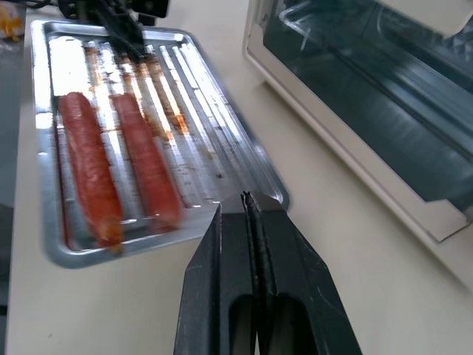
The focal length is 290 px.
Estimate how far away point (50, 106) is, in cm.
22.1
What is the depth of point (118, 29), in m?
0.287
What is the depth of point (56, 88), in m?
0.239
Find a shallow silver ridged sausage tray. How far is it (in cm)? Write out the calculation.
Position in the image: (217, 160)
Edges: (38, 145), (249, 131)
Apparent size = √((249 - 38)² + (145 - 131)²) = 211 px
Actual size ≈ 16.5 cm
Depth = focal length × actual size / apparent size = 290 × 16.5 / 211 = 22.7 cm
